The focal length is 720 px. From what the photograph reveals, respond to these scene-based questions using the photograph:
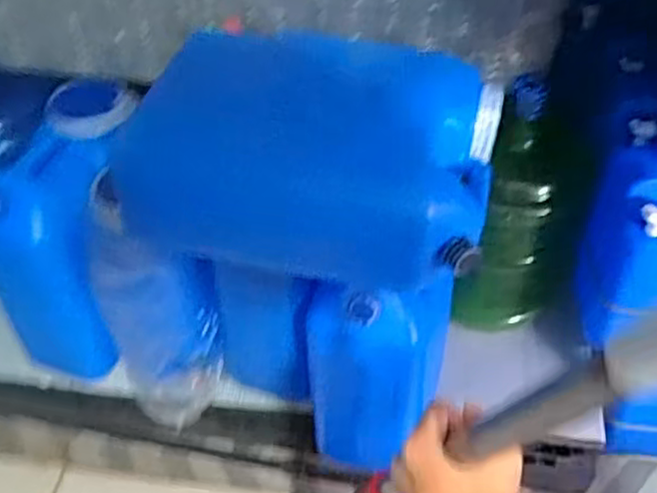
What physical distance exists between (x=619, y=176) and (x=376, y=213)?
439 millimetres

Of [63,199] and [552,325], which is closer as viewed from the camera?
[63,199]

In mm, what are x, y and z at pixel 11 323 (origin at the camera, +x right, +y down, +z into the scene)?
(-508, 124, 1166)

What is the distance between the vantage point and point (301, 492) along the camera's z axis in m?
1.291

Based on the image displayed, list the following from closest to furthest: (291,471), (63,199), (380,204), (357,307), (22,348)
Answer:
1. (380,204)
2. (357,307)
3. (63,199)
4. (22,348)
5. (291,471)

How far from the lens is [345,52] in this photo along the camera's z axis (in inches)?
35.94

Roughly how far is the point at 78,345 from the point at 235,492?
39.1 centimetres

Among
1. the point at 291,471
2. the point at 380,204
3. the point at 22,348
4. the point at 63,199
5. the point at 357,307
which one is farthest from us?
the point at 291,471

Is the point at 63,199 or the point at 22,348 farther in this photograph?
the point at 22,348

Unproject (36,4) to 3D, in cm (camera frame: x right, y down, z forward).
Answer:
(-40.3, -33.4, 100.2)

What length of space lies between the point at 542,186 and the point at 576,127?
101 mm

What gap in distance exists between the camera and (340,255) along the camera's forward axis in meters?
0.828

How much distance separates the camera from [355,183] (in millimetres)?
781

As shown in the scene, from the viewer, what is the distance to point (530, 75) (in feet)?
3.349

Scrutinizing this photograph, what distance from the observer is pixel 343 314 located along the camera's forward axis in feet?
2.939

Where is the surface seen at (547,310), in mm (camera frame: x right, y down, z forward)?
(385, 113, 1263)

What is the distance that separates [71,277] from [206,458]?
461 mm

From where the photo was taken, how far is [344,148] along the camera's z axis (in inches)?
31.01

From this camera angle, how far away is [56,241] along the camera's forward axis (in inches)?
39.92

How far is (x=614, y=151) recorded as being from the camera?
40.66 inches

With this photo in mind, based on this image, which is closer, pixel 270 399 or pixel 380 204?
pixel 380 204

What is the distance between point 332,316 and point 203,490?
1.923 ft

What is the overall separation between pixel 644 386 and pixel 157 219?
2.636 ft
